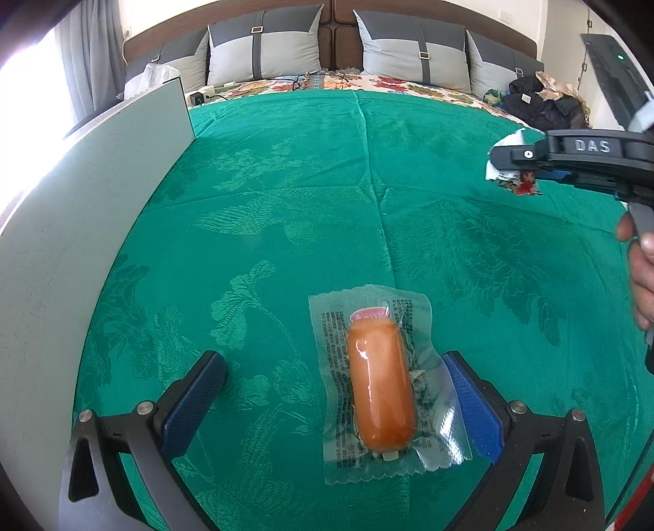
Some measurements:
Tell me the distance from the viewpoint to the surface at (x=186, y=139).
Close to 25.2cm.
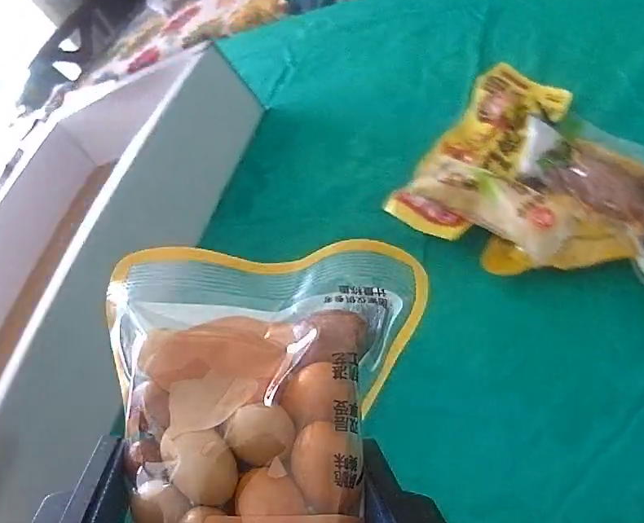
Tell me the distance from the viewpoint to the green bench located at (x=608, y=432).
Close to 20.6cm.
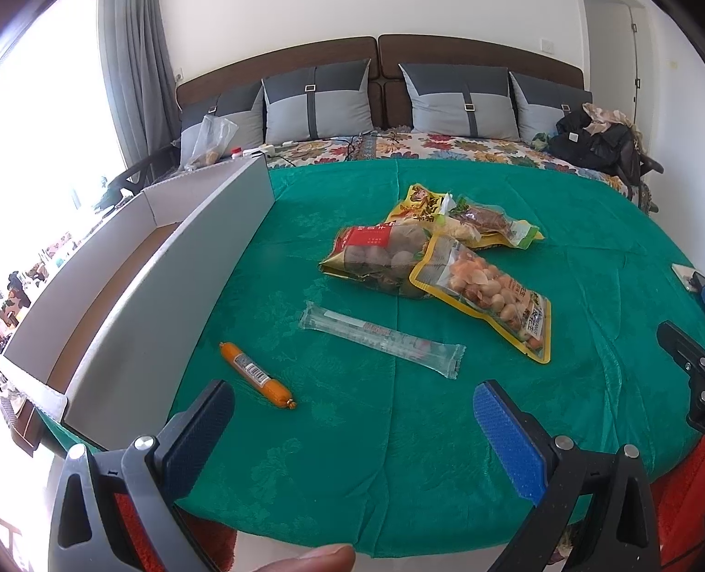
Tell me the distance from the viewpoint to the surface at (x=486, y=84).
Close to 103.6cm.
